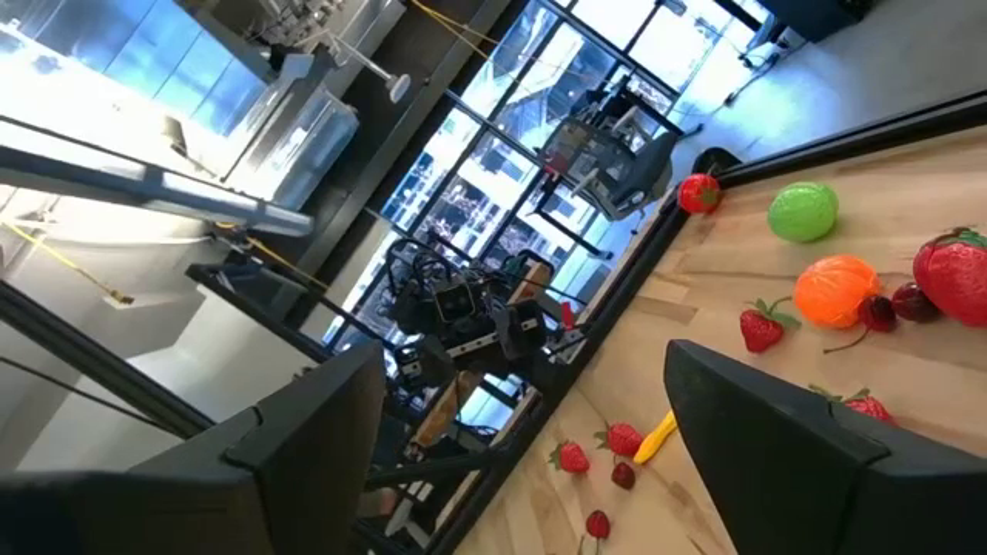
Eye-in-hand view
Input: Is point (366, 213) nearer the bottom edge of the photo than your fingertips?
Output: No.
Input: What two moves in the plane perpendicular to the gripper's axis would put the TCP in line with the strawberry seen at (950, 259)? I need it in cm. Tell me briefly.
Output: Go 23.2 cm to the right and 2.9 cm down.
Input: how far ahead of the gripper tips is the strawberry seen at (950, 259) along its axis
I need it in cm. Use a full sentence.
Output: The gripper's remaining advance to be level with the strawberry seen at (950, 259) is 15.4 cm.
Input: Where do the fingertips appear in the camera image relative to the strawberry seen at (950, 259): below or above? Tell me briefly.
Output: In the camera image, the fingertips are below the strawberry seen at (950, 259).
